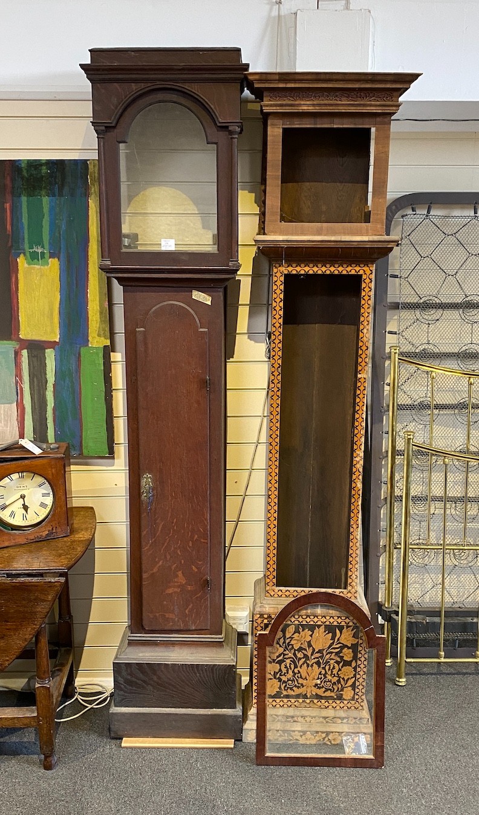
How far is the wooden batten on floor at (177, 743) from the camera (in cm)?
207.2
